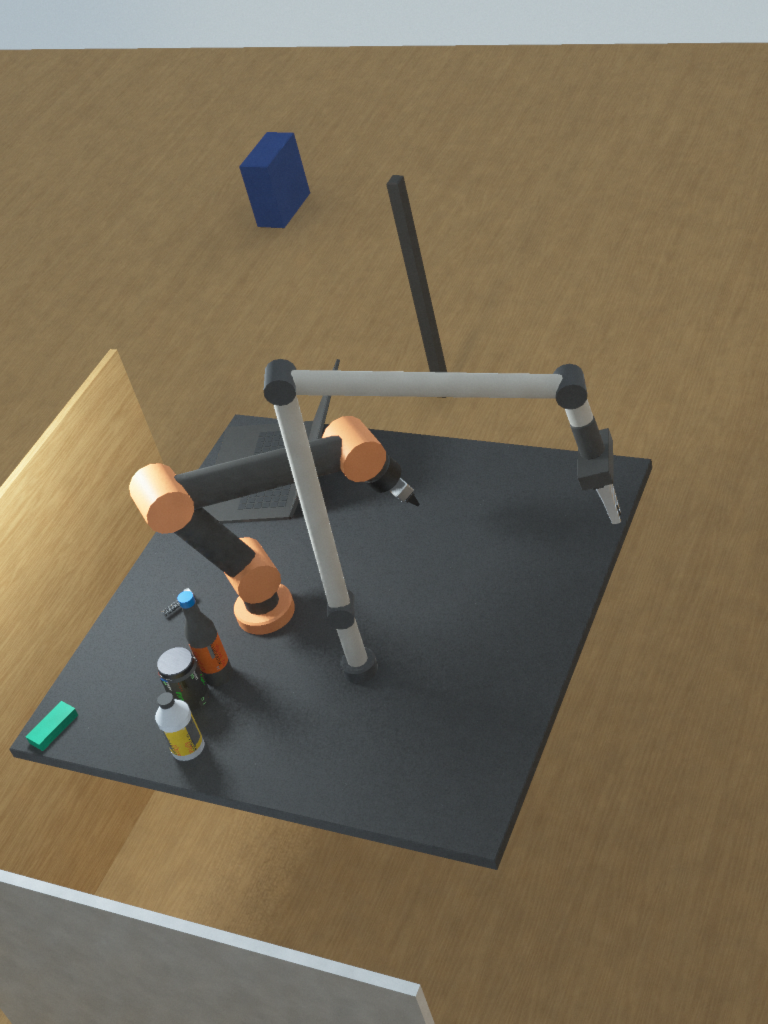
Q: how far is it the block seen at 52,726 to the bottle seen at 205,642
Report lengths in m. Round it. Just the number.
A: 0.4
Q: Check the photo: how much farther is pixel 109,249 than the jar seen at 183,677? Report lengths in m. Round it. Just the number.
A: 3.3
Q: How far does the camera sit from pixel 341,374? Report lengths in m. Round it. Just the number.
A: 2.4
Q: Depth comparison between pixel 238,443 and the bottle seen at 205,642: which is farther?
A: pixel 238,443
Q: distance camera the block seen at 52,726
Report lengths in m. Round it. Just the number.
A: 2.9
